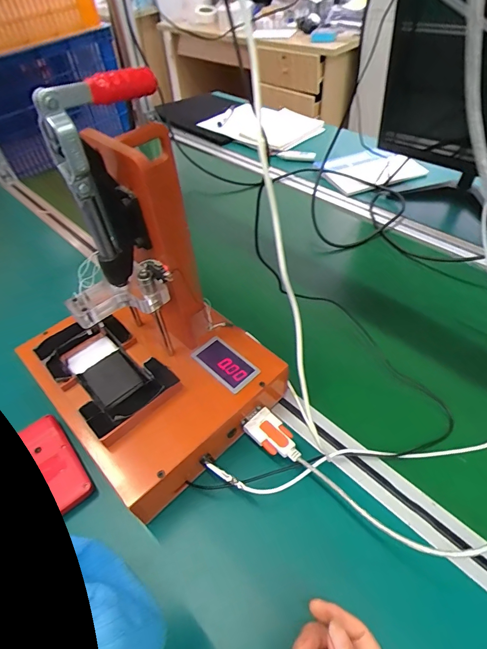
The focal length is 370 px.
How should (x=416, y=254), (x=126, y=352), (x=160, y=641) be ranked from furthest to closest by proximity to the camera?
1. (x=416, y=254)
2. (x=126, y=352)
3. (x=160, y=641)

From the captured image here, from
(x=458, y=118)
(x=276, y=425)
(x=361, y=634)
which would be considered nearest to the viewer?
(x=361, y=634)

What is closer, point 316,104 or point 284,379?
point 284,379

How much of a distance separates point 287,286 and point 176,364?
0.235 meters

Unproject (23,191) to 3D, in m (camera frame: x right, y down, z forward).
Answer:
(-0.554, -0.336, 0.942)

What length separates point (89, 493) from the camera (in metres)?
0.412

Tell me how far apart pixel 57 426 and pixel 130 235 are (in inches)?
10.49

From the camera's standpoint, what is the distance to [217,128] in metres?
1.177

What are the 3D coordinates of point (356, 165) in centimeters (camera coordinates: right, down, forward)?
(27.0, -38.2, 89.8)

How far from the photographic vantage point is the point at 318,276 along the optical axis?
2.345 ft

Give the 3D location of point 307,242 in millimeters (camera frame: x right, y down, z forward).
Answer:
(123, -159, 721)

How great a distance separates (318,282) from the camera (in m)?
0.715

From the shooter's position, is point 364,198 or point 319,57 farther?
point 319,57

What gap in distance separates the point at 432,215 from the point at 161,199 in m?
0.708

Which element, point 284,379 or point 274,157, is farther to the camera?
point 274,157

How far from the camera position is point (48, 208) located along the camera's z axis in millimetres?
896

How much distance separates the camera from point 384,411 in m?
0.471

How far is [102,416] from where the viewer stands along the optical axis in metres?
0.392

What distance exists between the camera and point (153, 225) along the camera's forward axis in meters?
0.372

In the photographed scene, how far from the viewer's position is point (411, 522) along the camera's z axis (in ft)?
1.254

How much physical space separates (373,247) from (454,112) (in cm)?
55.2

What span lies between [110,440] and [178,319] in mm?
164

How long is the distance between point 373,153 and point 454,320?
53.0cm
